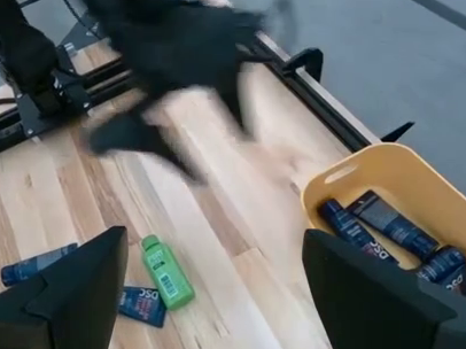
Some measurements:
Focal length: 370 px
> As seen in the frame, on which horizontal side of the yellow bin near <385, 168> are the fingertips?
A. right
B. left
B.
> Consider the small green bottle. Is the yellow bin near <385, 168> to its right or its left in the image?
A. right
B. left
A.
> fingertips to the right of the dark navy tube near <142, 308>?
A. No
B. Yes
B.
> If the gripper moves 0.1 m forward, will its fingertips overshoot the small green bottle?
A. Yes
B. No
B.
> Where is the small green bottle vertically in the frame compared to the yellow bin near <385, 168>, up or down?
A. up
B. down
B.
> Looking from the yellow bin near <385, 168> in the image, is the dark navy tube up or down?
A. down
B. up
A.
